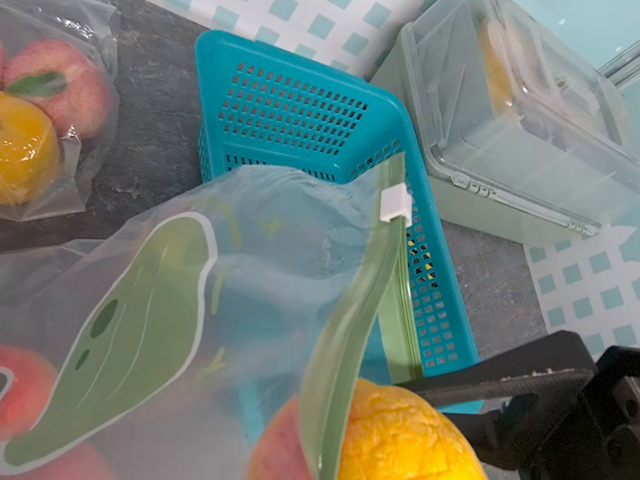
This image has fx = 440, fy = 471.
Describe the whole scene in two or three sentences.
A translucent slider bag with a green printed design lies across a teal perforated basket, with a wrinkled orange-yellow fruit at its opening. Another clear bag holding pinkish and yellow fruit sits at the upper left, and a lidded translucent container stands at the upper right. A black gripper comes in from the lower right, and the surface is dark grey with a teal-and-white checked pattern nearby.
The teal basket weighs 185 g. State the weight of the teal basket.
185 g
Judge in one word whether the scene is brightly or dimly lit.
Brightly
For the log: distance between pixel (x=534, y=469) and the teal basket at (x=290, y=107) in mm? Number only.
402
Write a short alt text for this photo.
A black gripper reaches toward a zip bag of fruit beside a teal plastic basket on a dark grey surface.
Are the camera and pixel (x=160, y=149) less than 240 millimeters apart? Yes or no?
No
